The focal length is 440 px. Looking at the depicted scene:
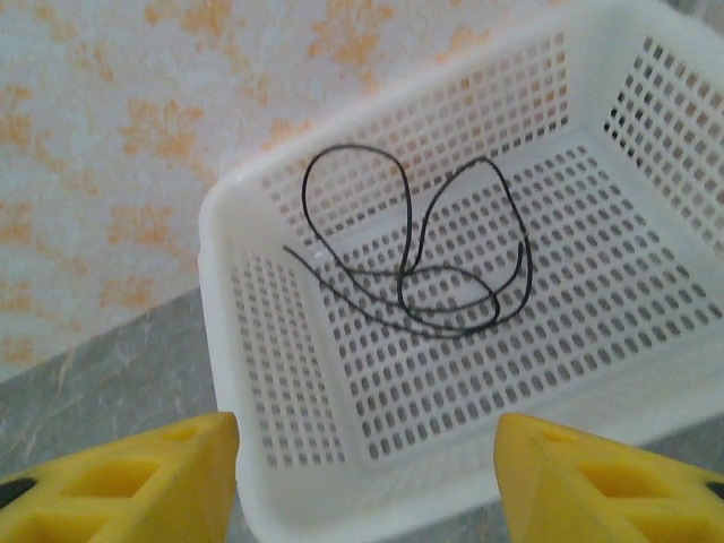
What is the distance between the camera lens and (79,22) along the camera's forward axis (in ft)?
0.761

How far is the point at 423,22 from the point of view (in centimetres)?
29.1

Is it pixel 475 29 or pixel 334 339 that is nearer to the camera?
pixel 475 29

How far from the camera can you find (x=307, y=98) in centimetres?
31.2

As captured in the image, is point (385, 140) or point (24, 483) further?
point (385, 140)

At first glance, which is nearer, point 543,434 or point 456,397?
point 543,434

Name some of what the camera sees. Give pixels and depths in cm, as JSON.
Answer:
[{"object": "white basket", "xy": [226, 238], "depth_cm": 32.6}]

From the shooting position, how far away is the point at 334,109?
0.326 metres

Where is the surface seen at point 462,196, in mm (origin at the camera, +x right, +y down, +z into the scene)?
(82, -61, 379)

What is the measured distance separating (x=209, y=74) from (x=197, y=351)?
0.244 m

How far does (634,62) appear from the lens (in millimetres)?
304

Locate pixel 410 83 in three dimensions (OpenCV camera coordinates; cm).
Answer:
(3.2, -13.4, 32.1)

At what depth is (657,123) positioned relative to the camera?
0.302m

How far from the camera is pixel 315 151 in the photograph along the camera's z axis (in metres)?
0.335

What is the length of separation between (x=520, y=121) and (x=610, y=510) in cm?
35.1

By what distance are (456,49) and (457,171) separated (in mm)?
98

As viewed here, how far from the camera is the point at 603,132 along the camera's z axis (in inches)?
13.96
